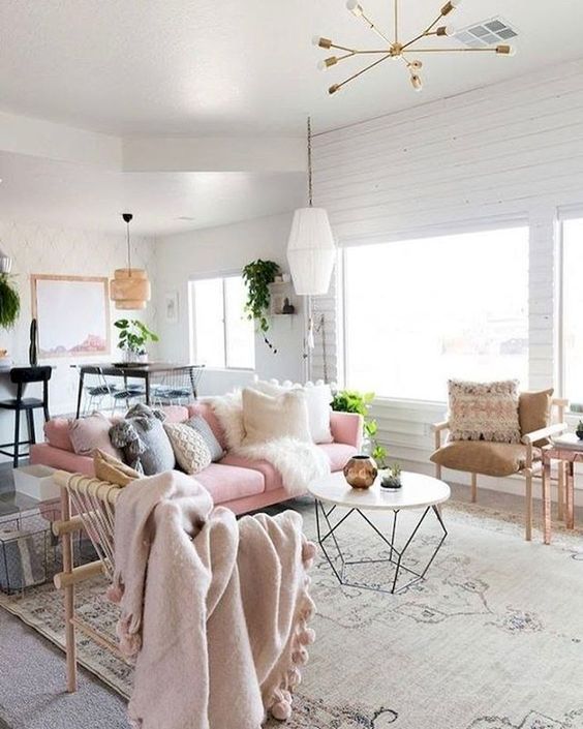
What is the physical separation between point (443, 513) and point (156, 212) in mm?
5020

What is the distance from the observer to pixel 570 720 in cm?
207

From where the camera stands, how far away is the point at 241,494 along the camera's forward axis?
3.78m

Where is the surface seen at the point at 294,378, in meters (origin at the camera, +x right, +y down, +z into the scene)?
(0.03, 0.18, 7.50)

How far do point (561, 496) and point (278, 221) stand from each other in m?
4.69

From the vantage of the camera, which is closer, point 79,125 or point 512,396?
point 512,396

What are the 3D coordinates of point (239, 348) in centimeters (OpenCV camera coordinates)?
(-70, -21, 827)

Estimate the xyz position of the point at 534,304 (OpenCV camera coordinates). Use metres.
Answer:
(1.83, -0.45, 4.64)

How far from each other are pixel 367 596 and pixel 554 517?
1.89m

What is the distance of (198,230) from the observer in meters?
8.59

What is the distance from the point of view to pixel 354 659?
2479mm

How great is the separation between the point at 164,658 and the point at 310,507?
285 centimetres

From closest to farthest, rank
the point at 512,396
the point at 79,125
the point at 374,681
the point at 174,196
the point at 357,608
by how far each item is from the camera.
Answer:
the point at 374,681 < the point at 357,608 < the point at 512,396 < the point at 79,125 < the point at 174,196

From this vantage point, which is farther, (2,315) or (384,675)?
(2,315)

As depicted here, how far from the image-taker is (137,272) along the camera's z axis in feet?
22.6

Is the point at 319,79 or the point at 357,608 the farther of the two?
the point at 319,79

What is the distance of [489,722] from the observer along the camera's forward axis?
6.76 ft

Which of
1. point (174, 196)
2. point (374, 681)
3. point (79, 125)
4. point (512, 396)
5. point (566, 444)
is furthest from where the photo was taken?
point (174, 196)

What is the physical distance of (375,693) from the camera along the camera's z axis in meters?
2.24

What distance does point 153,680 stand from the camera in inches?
68.2

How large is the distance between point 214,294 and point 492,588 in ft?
20.4

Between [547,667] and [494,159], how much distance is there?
12.0 ft

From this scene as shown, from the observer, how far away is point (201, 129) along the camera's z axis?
5473mm
